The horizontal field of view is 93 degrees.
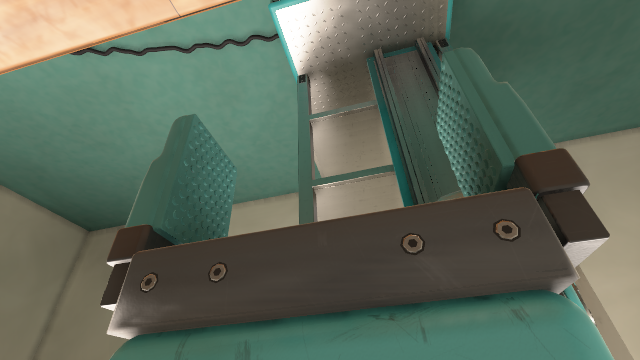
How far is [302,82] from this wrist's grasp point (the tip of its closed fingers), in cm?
101.0

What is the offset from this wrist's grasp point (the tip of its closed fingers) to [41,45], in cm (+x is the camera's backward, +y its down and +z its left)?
(-24.4, -13.9, 34.1)

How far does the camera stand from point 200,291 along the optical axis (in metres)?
0.067

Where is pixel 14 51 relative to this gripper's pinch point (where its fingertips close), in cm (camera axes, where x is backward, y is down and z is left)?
(-24.8, -13.4, 37.8)

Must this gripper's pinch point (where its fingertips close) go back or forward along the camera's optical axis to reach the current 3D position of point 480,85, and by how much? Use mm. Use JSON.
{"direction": "back", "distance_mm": 38}

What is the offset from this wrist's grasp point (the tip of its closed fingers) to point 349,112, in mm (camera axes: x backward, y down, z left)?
(-817, -184, -91)

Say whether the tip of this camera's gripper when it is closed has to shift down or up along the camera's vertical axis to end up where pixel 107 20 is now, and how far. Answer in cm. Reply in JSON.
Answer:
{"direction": "up", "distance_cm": 16.0}

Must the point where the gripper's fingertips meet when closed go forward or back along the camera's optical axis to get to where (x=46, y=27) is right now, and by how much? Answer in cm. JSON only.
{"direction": "forward", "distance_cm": 22.8}

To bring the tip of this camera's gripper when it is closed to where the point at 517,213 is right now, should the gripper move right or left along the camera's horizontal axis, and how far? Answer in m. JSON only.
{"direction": "right", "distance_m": 0.038}

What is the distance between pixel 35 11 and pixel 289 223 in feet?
5.138

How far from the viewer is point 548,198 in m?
0.068

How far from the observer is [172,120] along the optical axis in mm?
1436

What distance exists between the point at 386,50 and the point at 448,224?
43.90 inches

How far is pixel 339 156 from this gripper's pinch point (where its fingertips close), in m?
0.983

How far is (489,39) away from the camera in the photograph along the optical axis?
1196 mm

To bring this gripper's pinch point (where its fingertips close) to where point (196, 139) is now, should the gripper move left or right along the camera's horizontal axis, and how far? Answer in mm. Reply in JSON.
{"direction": "left", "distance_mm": 49}

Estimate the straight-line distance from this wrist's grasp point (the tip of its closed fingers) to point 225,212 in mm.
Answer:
57

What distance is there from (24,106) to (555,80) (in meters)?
2.346

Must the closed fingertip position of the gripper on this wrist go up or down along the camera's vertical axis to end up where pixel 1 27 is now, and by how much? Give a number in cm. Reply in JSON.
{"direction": "up", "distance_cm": 15.2}

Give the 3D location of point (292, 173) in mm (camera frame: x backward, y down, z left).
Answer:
(-1803, -38, 162)
